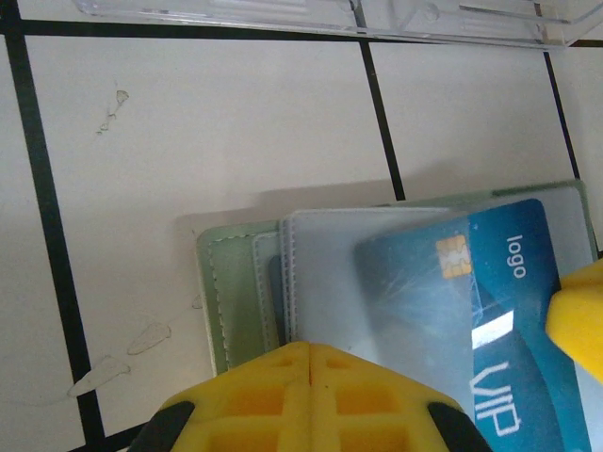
(1) Is moving up or moving down in the wrist cam view what aims the gripper at the bright blue credit card at pixel (491, 258)?
Solution: up
(2) On which side, left or right, of the fingers is the bright blue credit card at pixel (491, 258)?
Solution: right
(3) How much reach is still needed along the approach axis to get level with the bright blue credit card at pixel (491, 258), in cm?
Solution: 2.0 cm
